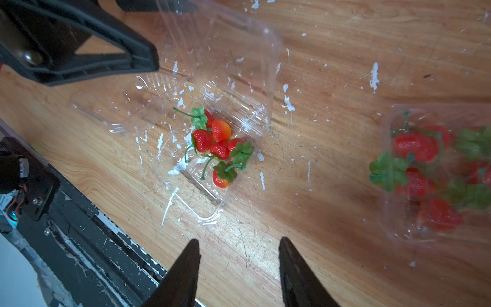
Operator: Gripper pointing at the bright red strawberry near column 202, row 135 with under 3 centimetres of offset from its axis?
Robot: no
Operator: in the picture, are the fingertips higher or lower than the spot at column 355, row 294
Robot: higher
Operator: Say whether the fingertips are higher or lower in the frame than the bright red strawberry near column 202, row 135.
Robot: lower
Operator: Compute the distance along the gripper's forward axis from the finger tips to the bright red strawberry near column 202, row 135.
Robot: 12.6 centimetres
